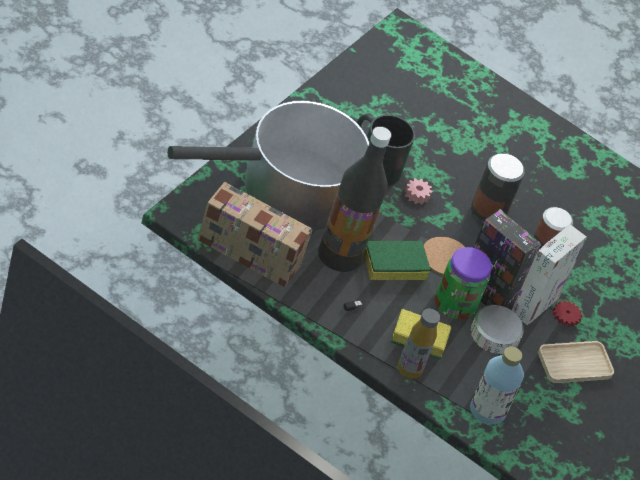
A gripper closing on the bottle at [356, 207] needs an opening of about 0.07 m.
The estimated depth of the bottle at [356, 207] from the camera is 3.91 m.
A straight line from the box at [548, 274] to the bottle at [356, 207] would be 0.34 m long.
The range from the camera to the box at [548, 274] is 3.95 m.
